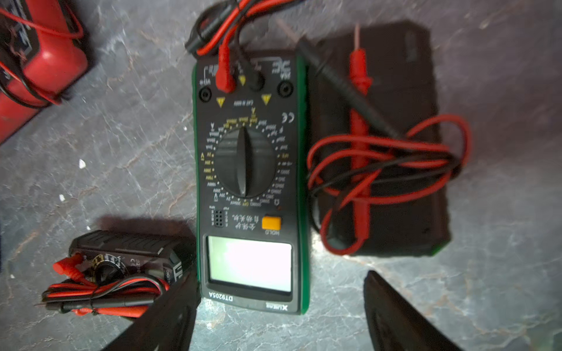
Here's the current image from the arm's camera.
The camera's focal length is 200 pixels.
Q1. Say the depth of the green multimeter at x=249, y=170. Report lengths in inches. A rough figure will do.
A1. Looks like 5 in.

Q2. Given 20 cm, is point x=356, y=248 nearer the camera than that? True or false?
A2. True

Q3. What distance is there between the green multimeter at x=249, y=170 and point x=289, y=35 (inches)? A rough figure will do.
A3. It comes to 4 in.

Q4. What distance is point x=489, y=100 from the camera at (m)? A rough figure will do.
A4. I'd estimate 0.12 m.

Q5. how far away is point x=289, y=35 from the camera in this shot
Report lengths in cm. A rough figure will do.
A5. It's about 14 cm away.

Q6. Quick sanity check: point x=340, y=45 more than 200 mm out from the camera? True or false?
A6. False

